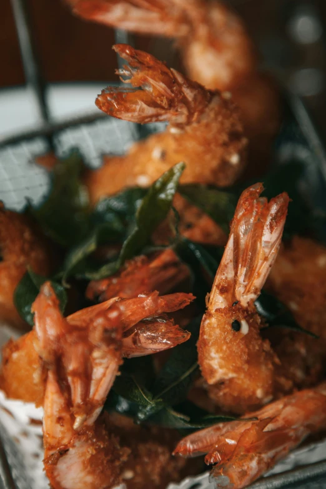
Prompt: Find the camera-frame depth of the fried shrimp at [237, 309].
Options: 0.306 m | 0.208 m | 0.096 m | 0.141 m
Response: 0.208 m

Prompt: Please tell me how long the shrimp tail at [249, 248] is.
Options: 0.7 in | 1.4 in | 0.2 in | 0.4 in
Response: 1.4 in

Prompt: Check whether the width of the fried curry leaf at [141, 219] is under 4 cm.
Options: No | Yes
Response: Yes

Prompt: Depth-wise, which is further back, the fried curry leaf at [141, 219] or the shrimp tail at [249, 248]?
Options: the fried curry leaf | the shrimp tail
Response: the fried curry leaf

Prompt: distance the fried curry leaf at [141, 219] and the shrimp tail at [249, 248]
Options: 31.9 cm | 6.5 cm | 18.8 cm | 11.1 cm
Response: 6.5 cm

